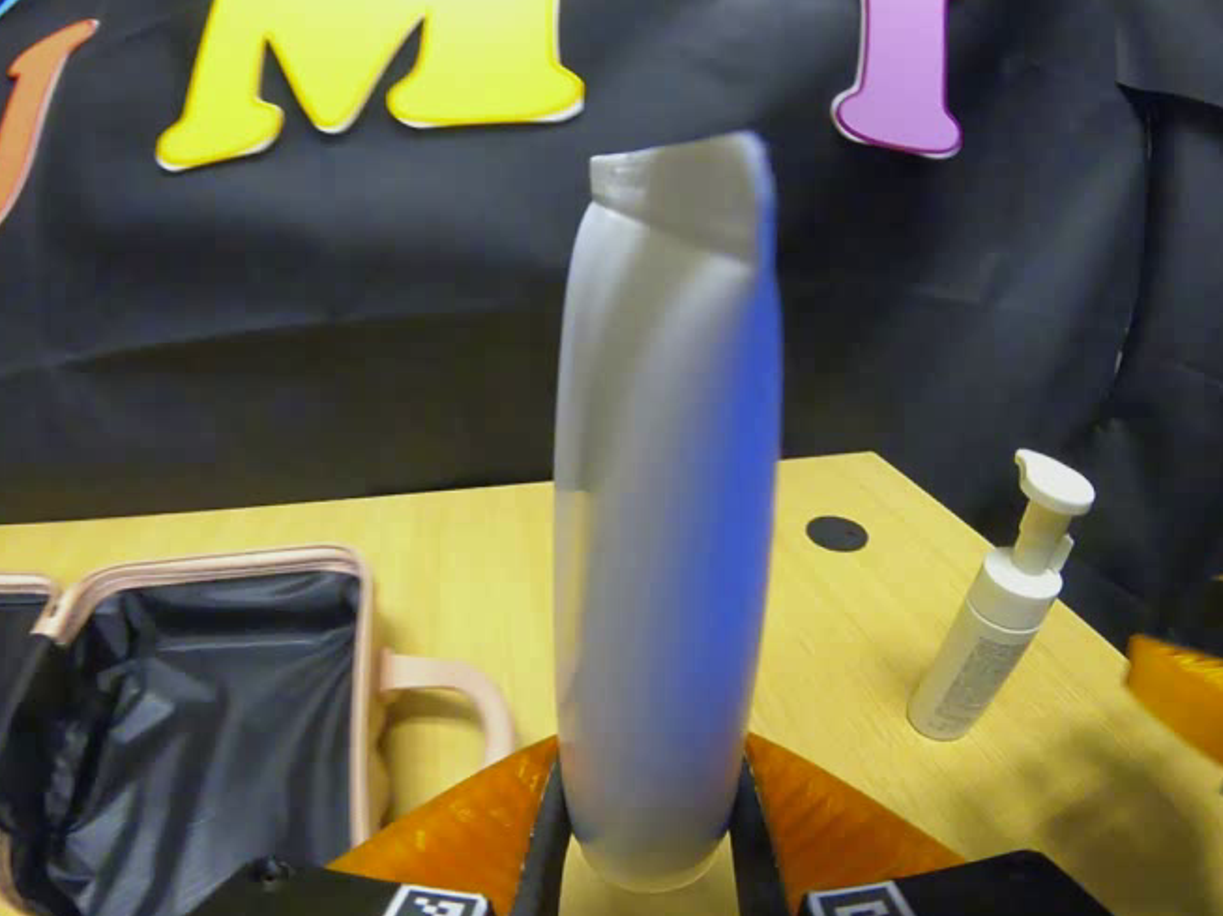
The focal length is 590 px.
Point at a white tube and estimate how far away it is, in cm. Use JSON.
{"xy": [665, 497], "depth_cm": 7.7}
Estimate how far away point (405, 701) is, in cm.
28.8
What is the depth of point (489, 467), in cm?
50.1
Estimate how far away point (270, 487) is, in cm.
44.4
